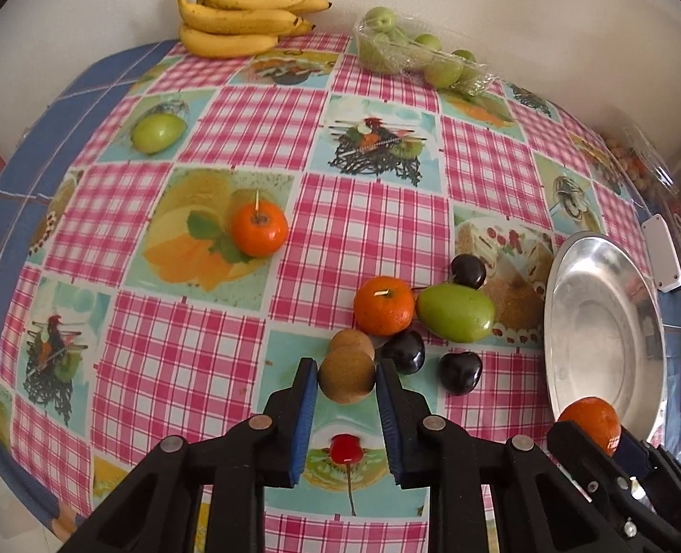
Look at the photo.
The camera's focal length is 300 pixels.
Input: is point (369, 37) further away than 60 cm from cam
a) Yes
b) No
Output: b
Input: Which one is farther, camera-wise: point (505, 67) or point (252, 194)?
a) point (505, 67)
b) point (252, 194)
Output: a
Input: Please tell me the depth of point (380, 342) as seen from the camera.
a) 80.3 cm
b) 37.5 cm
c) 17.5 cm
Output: c
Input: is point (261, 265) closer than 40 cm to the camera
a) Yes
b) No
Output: a
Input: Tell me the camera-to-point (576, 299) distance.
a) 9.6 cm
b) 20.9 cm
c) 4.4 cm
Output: b
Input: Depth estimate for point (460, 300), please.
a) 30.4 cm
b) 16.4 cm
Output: b
